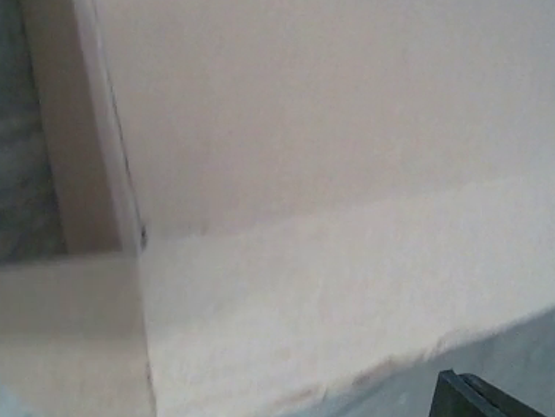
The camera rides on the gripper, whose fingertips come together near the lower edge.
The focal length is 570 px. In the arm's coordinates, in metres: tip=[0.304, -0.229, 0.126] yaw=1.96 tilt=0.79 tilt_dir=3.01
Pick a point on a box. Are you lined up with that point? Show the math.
Box: at (316, 66)
Going straight down, the gripper lands at: (96, 383)
Gap right in the picture ≈ 0.069 m
Gap up in the picture ≈ 0.102 m
Picture right, in the arm's axes = (cos(yaw), sin(yaw)) = (cos(1.96), sin(1.96)) = (-0.379, 0.925)
Picture up, in the arm's axes = (-sin(yaw), cos(yaw)) = (-0.925, -0.379)
Move = gap right × picture right + gap up × picture up = 0.069 × (-0.379, 0.925) + 0.102 × (-0.925, -0.379) = (-0.121, 0.025) m
Target = tip + move = (0.304, -0.229) + (-0.121, 0.025) = (0.183, -0.204) m
Distance to move = √((-0.121)² + 0.025²) = 0.124 m
Lined up (within 0.02 m)? 0.124 ≥ 0.02, so no
